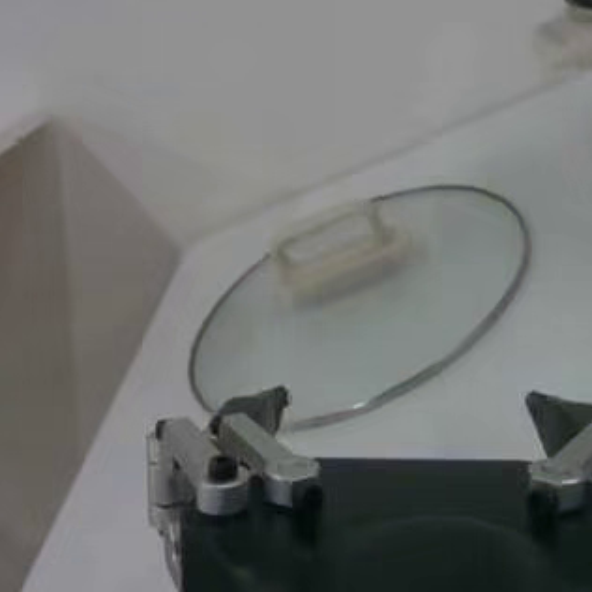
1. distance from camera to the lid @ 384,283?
About 0.470 m.
